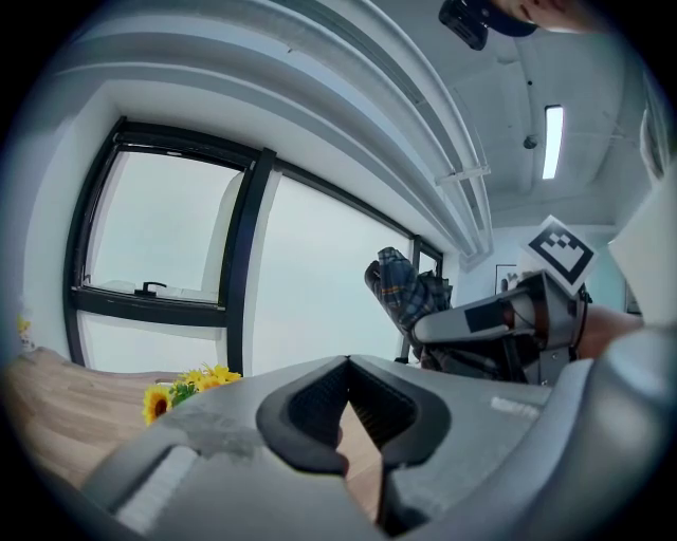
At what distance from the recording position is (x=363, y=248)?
1.272m

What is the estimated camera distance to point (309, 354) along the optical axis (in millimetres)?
971

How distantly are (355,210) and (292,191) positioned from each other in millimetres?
528

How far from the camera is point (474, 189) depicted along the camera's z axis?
3.283ft

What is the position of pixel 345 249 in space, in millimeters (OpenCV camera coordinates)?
(35, -166, 1158)

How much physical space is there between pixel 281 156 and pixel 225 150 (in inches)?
12.19

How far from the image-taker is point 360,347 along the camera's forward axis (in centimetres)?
124.8

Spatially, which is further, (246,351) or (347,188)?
(347,188)

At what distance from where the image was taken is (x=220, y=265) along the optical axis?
667 mm

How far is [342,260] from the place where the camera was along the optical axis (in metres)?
1.138

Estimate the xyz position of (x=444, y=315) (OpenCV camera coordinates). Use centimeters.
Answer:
(9.2, 3.8, 12.4)

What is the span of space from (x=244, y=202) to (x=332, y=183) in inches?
23.71

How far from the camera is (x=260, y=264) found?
804 millimetres

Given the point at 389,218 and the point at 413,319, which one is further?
the point at 389,218

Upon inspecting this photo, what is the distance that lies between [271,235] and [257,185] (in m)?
0.274

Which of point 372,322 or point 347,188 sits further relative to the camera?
point 372,322

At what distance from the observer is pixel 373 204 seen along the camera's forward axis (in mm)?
1224
